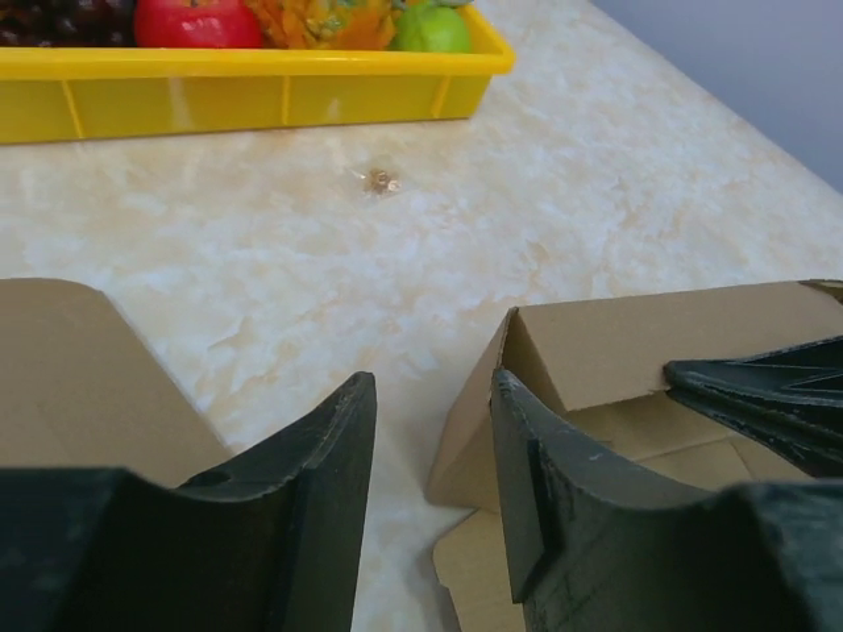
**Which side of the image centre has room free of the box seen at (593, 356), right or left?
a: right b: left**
b: left

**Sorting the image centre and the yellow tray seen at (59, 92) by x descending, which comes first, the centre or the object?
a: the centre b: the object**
a: the centre

